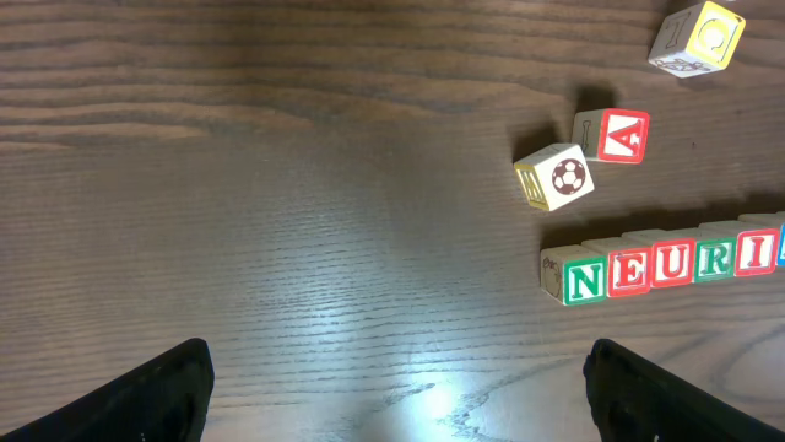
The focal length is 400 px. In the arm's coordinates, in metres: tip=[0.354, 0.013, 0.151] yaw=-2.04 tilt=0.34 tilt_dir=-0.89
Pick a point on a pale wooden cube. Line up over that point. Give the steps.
Pale wooden cube: at (608, 129)
Spot straight below the gripper: (357, 238)
Offset right in the picture: about 0.145 m
Offset up in the picture: about 0.069 m
Picture right, in the arm's axes = (cos(yaw), sin(yaw)) = (cos(-2.04), sin(-2.04)) = (-0.452, -0.892)
Picture up, in the arm's axes = (-sin(yaw), cos(yaw)) = (0.892, -0.452)
Move = offset right * picture right + offset up * picture up = 0.145 * (-0.452, -0.892) + 0.069 * (0.892, -0.452) = (-0.004, -0.161) m
Goal = tip + move = (0.354, 0.013) + (-0.004, -0.161) = (0.350, -0.148) m
Distance to move = sqrt((-0.004)^2 + (-0.161)^2) = 0.161 m
Lined up to begin with (within 0.02 m)? 0.161 >= 0.02, so no
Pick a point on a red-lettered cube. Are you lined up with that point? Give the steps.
Red-lettered cube: at (671, 269)
Spot straight below the gripper: (357, 238)
Offset right in the picture: about 0.196 m
Offset up in the picture: about -0.016 m
Picture right, in the arm's axes = (cos(yaw), sin(yaw)) = (cos(-2.04), sin(-2.04)) = (-0.452, -0.892)
Picture up, in the arm's axes = (-sin(yaw), cos(yaw)) = (0.892, -0.452)
Move = offset right * picture right + offset up * picture up = 0.196 * (-0.452, -0.892) + (-0.016) * (0.892, -0.452) = (-0.103, -0.168) m
Goal = tip + move = (0.354, 0.013) + (-0.103, -0.168) = (0.251, -0.155) m
Distance to move = sqrt((-0.103)^2 + (-0.168)^2) = 0.197 m
Lined up (within 0.02 m)? 0.197 >= 0.02, so no
